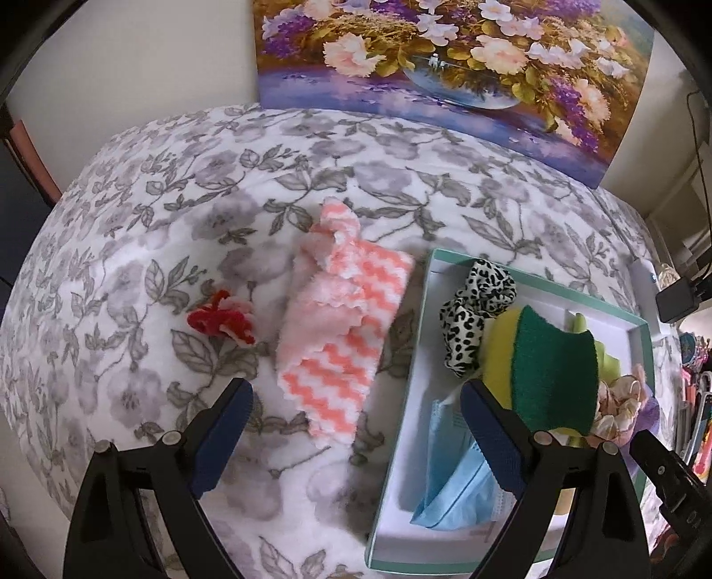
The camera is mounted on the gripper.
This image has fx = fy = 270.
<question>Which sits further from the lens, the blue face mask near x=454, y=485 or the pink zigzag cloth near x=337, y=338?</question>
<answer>The pink zigzag cloth.</answer>
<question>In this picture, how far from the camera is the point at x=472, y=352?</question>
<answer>Approx. 15.0 cm.</answer>
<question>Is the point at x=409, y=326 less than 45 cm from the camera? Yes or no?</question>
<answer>Yes.</answer>
